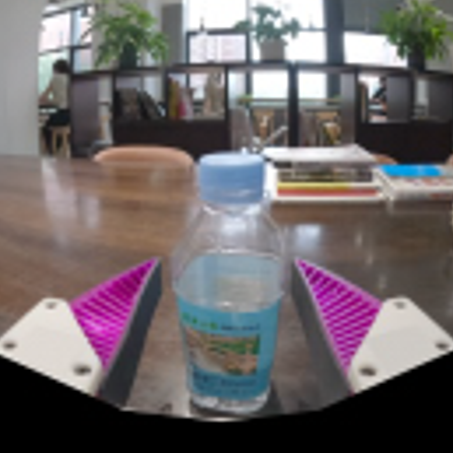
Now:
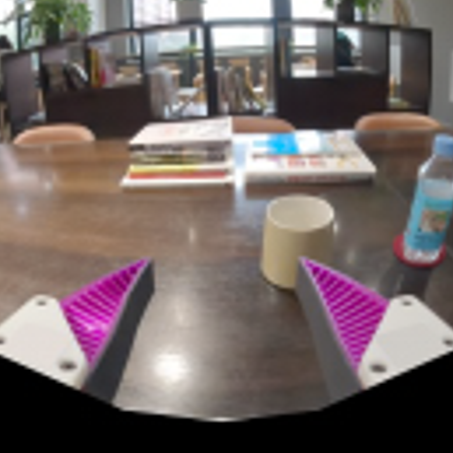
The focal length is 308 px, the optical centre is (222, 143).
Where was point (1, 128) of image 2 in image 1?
[53, 152]
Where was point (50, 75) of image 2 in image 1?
[124, 102]
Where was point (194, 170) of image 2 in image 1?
[344, 187]
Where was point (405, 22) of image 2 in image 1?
out of view
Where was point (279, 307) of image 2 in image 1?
out of view
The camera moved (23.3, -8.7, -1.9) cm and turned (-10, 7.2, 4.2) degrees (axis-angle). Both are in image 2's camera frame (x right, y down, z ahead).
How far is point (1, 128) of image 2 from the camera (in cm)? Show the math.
Same point in image 1: (53, 152)
Lens distortion: too large to triangulate
Depth by eye ≈ 293.9 cm
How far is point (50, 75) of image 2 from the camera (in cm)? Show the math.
Same point in image 1: (124, 102)
Lens distortion: too large to triangulate
Depth by eye ≈ 177.5 cm
